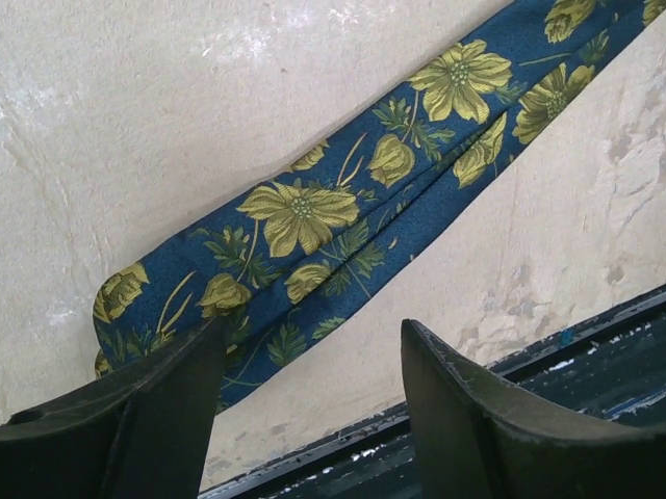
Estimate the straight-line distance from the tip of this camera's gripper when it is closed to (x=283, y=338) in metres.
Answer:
0.059

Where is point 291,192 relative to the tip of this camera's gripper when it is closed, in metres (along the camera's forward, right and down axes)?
(0.035, -0.010, -0.048)

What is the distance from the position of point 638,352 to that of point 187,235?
30.6cm

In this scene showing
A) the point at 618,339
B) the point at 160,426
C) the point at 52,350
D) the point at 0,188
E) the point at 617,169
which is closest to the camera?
the point at 160,426

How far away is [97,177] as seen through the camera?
0.170 meters

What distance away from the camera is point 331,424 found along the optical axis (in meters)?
0.245

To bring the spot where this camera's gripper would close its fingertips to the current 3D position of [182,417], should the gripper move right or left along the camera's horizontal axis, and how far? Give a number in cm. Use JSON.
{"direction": "left", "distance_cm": 2.8}

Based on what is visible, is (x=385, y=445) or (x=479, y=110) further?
(x=385, y=445)

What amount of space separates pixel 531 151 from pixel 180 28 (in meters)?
0.171

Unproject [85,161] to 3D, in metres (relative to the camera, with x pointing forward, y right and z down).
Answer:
(0.167, -0.092, -0.033)

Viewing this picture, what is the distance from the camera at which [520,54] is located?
0.642 feet

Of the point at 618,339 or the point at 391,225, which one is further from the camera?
the point at 618,339

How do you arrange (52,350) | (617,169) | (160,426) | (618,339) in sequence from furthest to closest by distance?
(618,339) > (617,169) > (52,350) > (160,426)

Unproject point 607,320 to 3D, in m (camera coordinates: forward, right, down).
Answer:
(0.289, 0.178, 0.046)

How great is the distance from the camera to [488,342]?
0.858 feet

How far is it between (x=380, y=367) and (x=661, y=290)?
0.204 meters

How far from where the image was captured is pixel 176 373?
9.8 cm

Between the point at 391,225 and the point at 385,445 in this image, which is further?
the point at 385,445

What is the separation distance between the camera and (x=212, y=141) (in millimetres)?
178

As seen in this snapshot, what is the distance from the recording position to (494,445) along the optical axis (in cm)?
6.2

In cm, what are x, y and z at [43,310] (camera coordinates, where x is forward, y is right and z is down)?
(17.9, -11.6, 2.4)

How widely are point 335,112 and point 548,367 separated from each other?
0.211 meters

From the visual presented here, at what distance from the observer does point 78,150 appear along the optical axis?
16.5 cm

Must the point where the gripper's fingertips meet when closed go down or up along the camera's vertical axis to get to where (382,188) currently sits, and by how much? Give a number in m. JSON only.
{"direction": "up", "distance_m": 0.051}

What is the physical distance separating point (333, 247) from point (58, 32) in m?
0.127

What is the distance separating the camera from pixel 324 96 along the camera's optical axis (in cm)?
18.6

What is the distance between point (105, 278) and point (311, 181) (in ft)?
0.305
